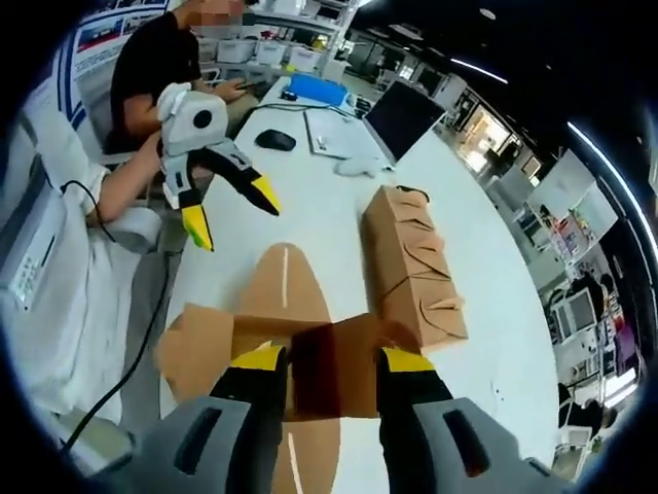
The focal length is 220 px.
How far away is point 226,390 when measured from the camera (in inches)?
2.52

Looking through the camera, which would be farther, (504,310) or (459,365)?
(504,310)

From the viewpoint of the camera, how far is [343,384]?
0.548 feet

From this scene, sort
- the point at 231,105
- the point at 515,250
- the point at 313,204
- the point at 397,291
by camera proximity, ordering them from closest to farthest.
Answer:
the point at 397,291, the point at 313,204, the point at 231,105, the point at 515,250

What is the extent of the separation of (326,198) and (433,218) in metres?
0.311

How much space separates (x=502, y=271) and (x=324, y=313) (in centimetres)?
66.8

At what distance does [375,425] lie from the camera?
0.218m

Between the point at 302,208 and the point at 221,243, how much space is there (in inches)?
6.50

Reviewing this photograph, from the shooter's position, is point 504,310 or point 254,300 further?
point 504,310

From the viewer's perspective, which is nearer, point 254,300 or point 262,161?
point 254,300

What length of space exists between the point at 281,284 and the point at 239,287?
9.7 centimetres

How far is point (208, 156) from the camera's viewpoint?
0.221 m

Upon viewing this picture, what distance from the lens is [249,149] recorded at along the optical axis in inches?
17.92

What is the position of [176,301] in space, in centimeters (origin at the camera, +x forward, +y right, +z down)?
(22.7, -20.7, 7.1)

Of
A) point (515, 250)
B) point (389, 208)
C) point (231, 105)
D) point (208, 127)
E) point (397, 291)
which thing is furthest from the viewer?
point (515, 250)

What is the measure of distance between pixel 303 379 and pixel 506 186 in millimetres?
3159

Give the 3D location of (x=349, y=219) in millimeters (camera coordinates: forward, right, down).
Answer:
(424, 33, -55)

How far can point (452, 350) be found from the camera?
0.327m

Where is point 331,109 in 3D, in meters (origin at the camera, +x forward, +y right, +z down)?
(0.777, -0.002, -0.579)

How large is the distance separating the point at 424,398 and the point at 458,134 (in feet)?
19.715

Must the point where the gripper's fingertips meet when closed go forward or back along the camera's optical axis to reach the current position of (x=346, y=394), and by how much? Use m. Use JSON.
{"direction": "forward", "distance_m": 0.031}

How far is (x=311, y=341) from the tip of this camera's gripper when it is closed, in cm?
11.3

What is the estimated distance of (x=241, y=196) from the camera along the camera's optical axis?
36.6 cm

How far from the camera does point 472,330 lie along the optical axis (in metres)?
0.369

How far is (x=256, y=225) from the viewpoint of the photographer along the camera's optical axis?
1.121ft

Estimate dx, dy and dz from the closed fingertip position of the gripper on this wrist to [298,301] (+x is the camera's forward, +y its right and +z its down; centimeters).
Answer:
(8.3, -4.5, -0.2)

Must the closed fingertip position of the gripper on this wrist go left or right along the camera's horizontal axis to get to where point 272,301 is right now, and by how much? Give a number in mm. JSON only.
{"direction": "left", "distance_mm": 69}
